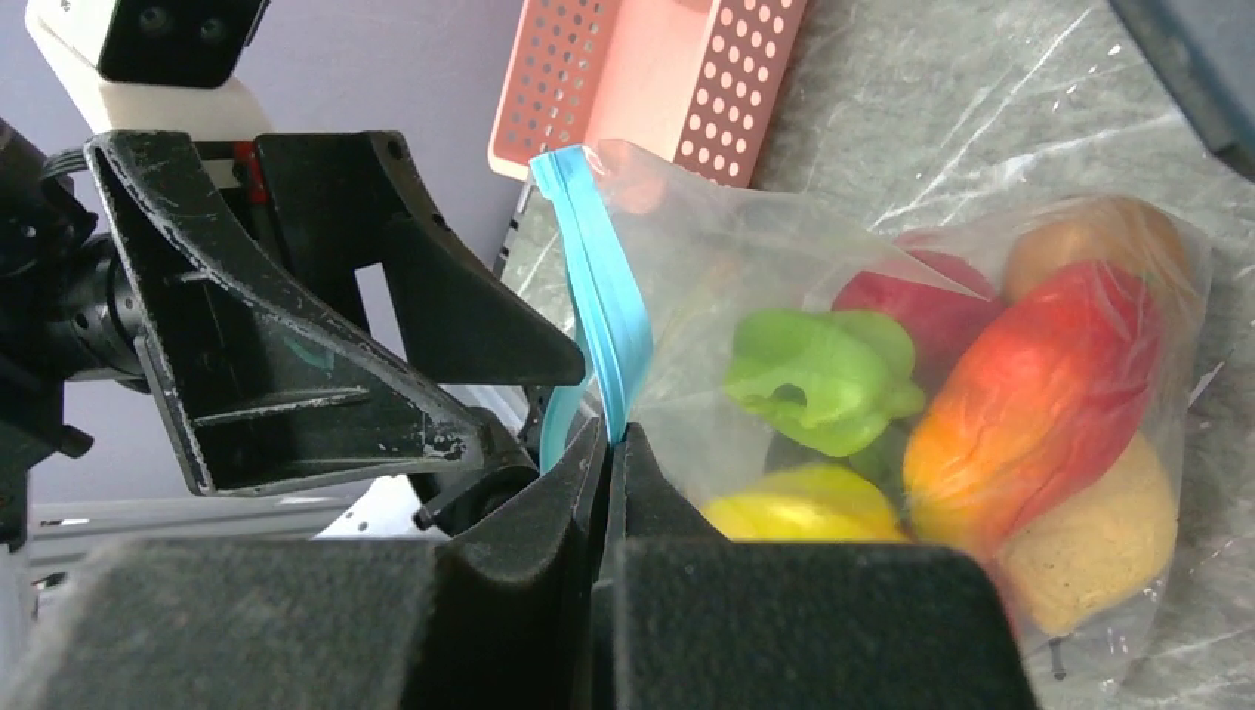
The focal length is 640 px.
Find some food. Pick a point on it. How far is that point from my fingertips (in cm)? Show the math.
Where the fingertips would meet: pixel (614, 433), depth ≈ 14.9 cm
Food: pixel (1082, 558), depth ≈ 22.9 cm
Forward = object depth - fingertip depth = 22.9 - 14.9 = 8.0 cm
Right of the fingertips ≈ 16.6 cm
Down from the fingertips ≈ 5.6 cm
Total distance = sqrt(forward^2 + right^2 + down^2) = sqrt(8.0^2 + 16.6^2 + 5.6^2) = 19.3 cm
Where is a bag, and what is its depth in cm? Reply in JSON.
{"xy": [916, 388], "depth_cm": 21.8}
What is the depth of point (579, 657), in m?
0.06
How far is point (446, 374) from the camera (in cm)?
25.1
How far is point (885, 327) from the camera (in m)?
0.23
